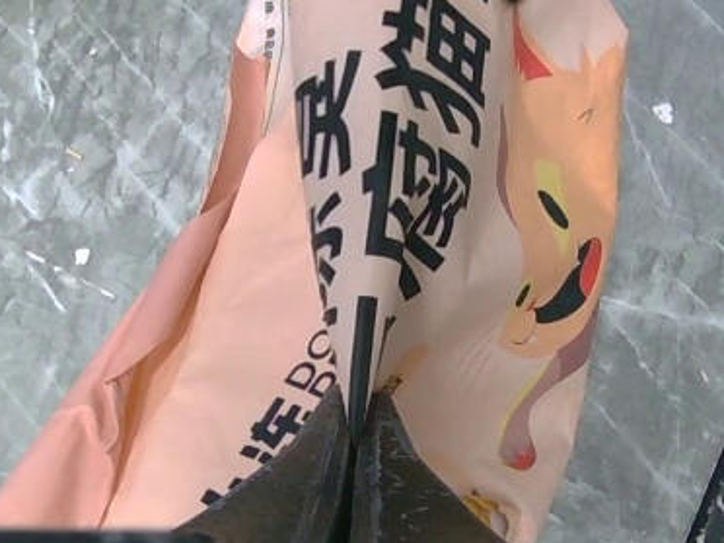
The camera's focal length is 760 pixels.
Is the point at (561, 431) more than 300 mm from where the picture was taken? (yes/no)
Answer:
no
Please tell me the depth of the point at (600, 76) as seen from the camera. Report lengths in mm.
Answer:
206 mm
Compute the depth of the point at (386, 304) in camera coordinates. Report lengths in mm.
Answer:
121 mm
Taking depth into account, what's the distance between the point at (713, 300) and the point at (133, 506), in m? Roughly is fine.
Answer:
0.23 m
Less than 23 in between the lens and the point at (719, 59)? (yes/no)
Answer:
yes
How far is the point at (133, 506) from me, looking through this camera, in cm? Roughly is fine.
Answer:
17 cm
